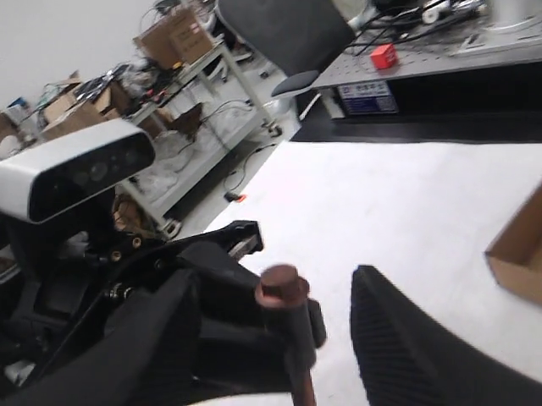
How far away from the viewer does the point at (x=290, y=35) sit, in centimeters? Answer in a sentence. The camera is 154.2 cm from the point at (x=290, y=35).
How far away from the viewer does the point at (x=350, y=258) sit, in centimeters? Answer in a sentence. The camera is 51.5 cm from the point at (x=350, y=258).
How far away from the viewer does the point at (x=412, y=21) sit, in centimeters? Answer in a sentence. The camera is 76.5 cm from the point at (x=412, y=21).
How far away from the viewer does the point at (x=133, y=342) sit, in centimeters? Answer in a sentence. The camera is 8.5 cm from the point at (x=133, y=342).
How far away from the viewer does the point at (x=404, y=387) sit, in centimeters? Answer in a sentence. The camera is 9.1 cm from the point at (x=404, y=387).
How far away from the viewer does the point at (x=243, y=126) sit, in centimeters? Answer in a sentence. The camera is 270.8 cm from the point at (x=243, y=126).
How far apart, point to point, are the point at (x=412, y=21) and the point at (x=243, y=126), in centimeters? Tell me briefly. About 199.7 cm apart.
